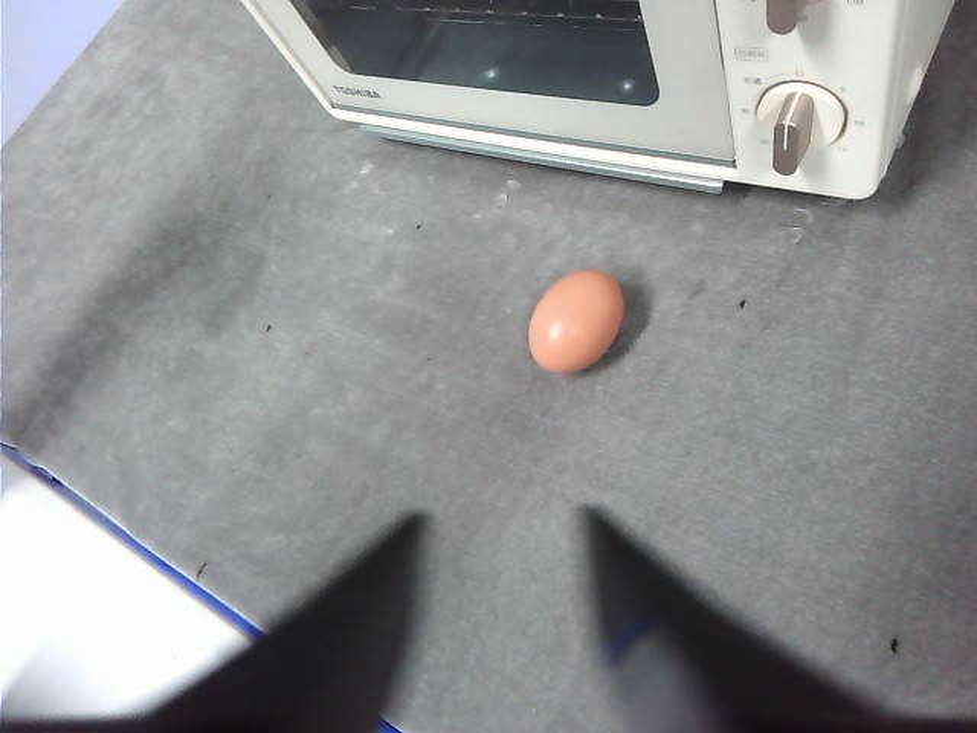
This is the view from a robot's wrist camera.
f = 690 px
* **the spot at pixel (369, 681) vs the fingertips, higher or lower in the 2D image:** lower
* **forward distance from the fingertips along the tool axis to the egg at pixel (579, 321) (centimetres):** 21.9
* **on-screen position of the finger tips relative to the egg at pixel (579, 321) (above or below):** below
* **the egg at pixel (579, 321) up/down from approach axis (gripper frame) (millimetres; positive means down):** +31
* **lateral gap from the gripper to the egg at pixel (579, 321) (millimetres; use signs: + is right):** +38
